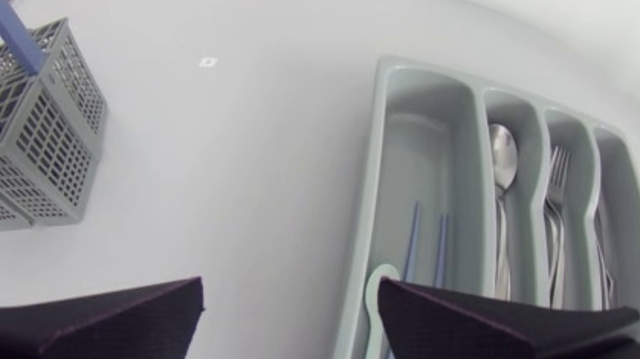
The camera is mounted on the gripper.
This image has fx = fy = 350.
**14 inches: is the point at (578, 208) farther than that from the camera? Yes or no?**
no

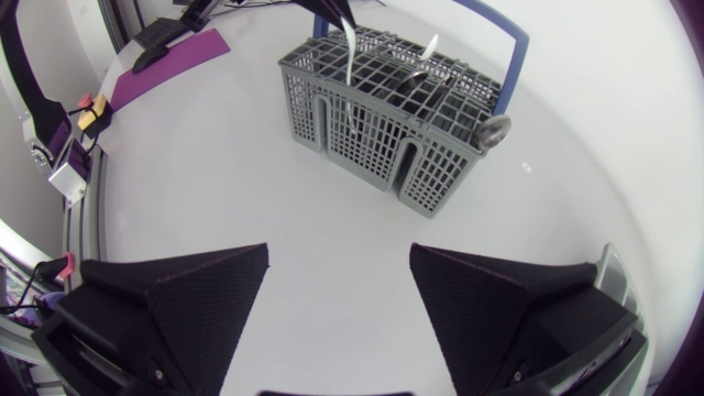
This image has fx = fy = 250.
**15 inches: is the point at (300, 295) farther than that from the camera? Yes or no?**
no

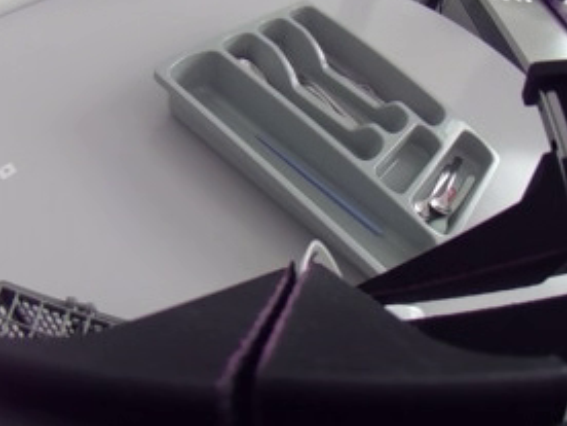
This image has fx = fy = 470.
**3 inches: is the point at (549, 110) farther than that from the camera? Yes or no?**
yes

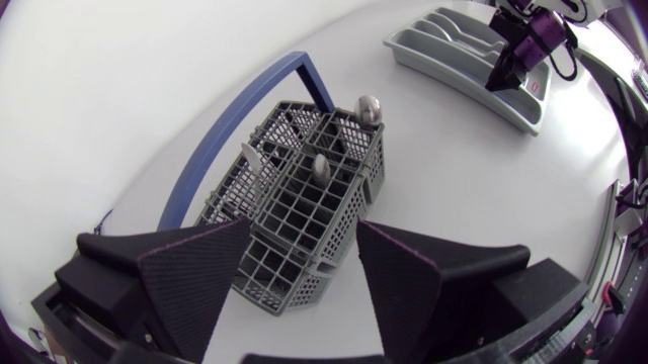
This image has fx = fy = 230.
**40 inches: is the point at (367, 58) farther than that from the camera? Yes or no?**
no

